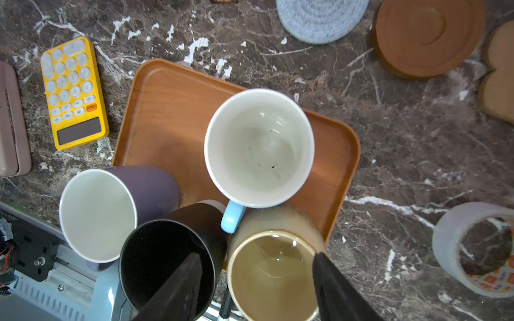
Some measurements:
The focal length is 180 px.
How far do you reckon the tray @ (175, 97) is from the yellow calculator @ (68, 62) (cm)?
16.4 cm
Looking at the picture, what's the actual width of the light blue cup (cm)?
8.1 cm
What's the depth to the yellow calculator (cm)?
25.7 cm
